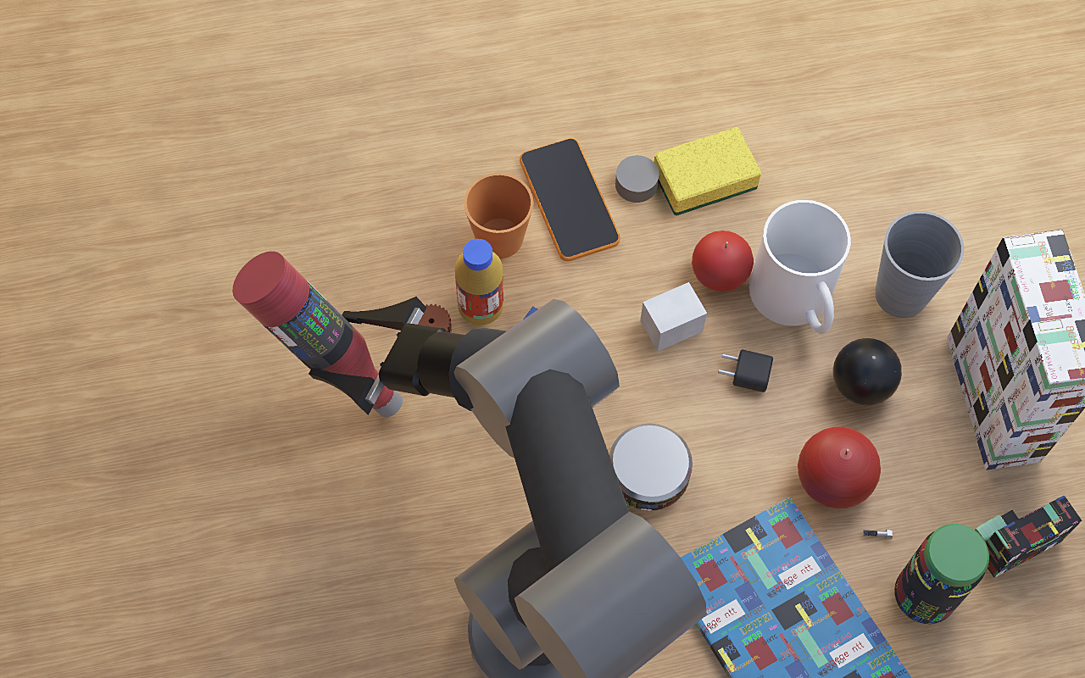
true distance the spot at (990, 630) to the spot at (1040, 358) (m): 0.29
true distance the cup at (920, 256) to the bottle at (479, 283) (m): 0.48
true distance the ball at (867, 371) to the cylinder at (637, 179) (m): 0.34
true distance the spot at (1006, 355) to the spot at (150, 186) (m): 0.94
true distance the spot at (600, 657) to the spot at (1009, 219) (m): 0.86
